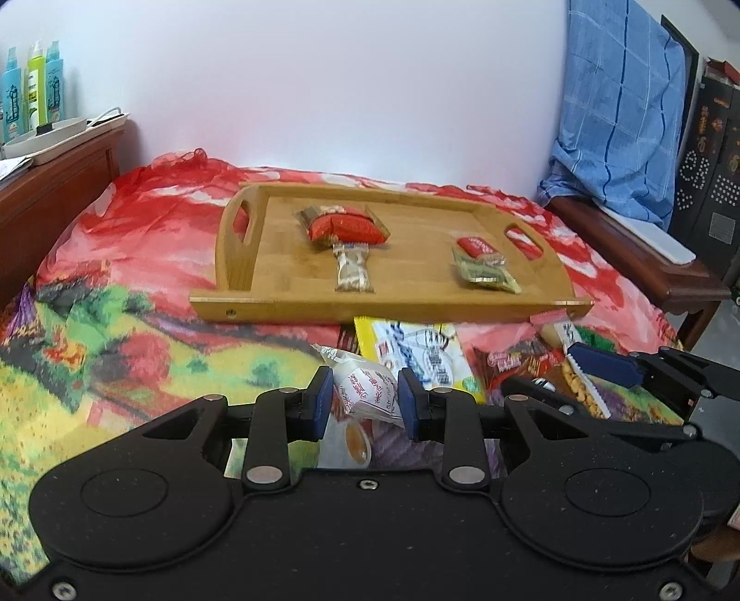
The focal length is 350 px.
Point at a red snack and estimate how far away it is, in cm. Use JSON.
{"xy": [329, 226], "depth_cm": 32.5}
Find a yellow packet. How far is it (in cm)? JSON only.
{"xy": [428, 349], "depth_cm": 24.3}
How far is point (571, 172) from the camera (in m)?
0.641
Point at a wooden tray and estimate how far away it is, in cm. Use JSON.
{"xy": [273, 276], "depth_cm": 29.4}
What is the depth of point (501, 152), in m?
0.712
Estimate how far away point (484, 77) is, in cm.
60.2
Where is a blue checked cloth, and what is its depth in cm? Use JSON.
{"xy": [615, 149], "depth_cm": 64.1}
